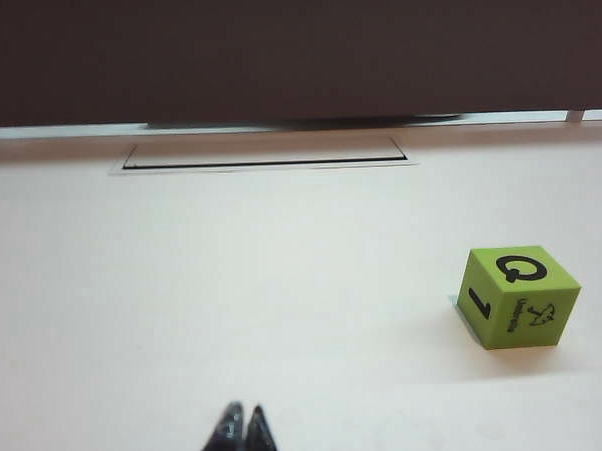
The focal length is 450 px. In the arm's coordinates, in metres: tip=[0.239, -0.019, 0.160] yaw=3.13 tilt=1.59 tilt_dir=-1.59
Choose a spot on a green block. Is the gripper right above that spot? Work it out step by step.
Green block: at (516, 300)
Spot straight below the gripper: below the image
Offset right in the image ~ 0.150 m
Offset up in the image ~ 0.175 m
Image right, in the arm's axes = (cos(yaw), sin(yaw)) = (cos(3.13), sin(3.13)) = (-1.000, 0.012)
Image up, in the arm's axes = (-sin(yaw), cos(yaw)) = (-0.012, -1.000)
Move = offset right * image right + offset up * image up = 0.150 * (-1.000, 0.012) + 0.175 * (-0.012, -1.000) = (-0.152, -0.173) m
Goal = tip + move = (0.239, -0.019) + (-0.152, -0.173) = (0.087, -0.192) m
Distance to move = sqrt((-0.152)**2 + (-0.173)**2) = 0.230 m
Lined up (within 0.02 m)? 0.230 >= 0.02, so no
